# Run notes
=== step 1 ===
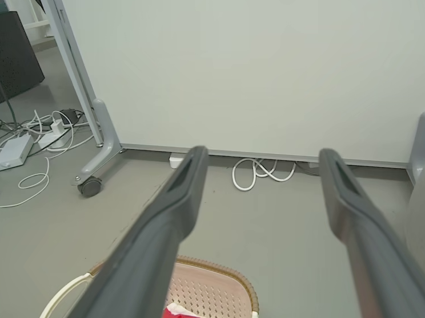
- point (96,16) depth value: 0.78 m
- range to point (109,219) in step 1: 0.85 m
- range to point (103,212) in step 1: 0.88 m
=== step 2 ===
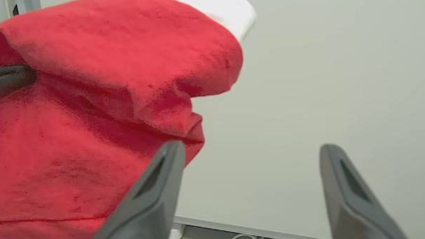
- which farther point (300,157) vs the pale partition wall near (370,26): Point (300,157)
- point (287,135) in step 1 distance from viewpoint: 0.79 m
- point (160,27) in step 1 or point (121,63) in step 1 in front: Point (160,27) in step 1
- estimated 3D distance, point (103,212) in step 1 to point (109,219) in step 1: 0.04 m
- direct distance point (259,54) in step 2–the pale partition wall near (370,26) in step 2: 0.21 m
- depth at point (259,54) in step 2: 0.69 m
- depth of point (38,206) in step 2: 0.15 m
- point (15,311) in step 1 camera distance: 0.67 m
